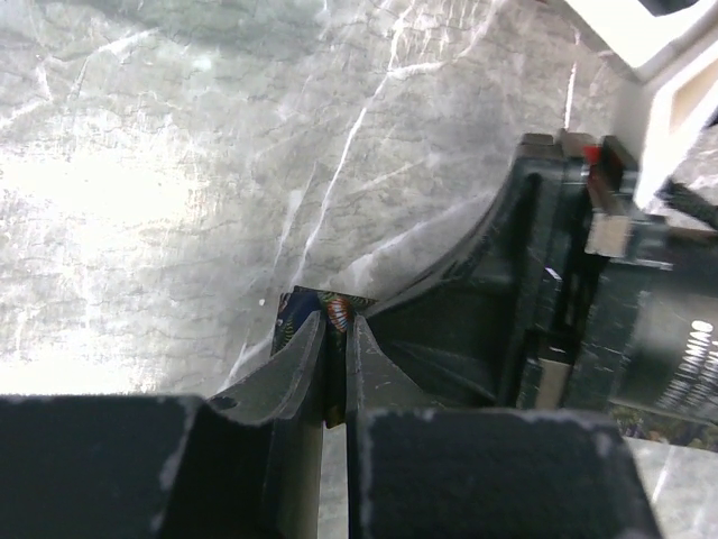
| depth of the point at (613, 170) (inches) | 4.4 |
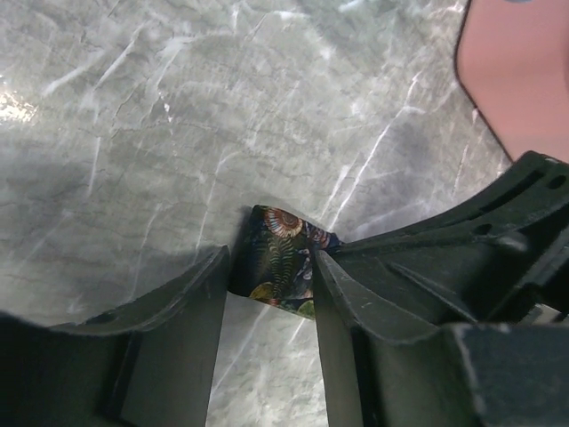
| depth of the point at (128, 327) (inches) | 2.6 |
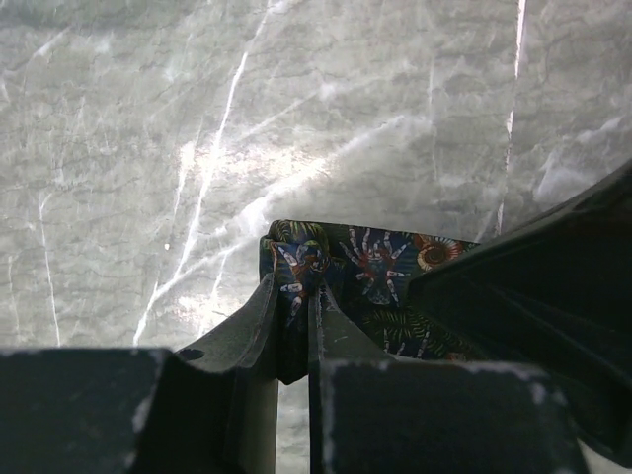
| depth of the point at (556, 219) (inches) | 3.8 |
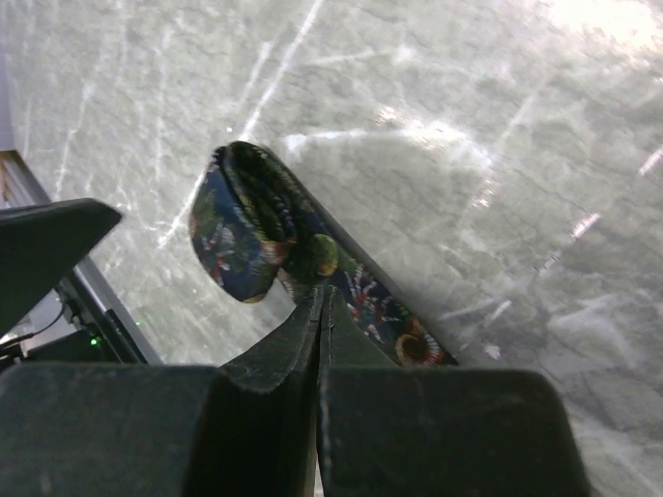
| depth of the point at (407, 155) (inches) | 6.0 |
